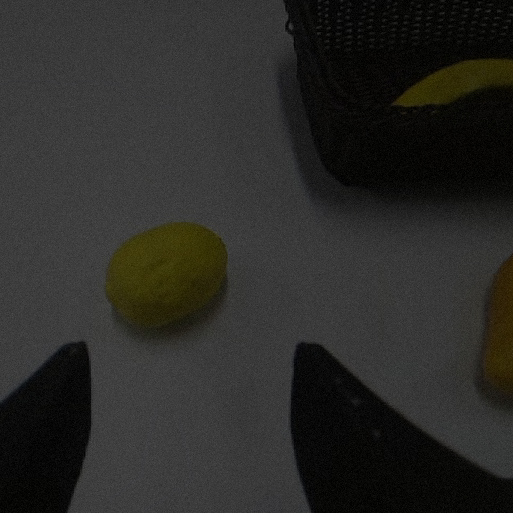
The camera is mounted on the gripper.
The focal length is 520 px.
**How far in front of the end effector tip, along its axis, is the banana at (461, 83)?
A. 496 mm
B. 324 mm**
B.

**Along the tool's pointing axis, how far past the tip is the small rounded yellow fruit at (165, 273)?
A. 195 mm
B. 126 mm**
A.

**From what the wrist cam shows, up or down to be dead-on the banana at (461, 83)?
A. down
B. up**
B.

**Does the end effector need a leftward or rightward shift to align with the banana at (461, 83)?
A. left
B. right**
B.

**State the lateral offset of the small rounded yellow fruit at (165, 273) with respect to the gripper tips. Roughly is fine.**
left: 13 mm

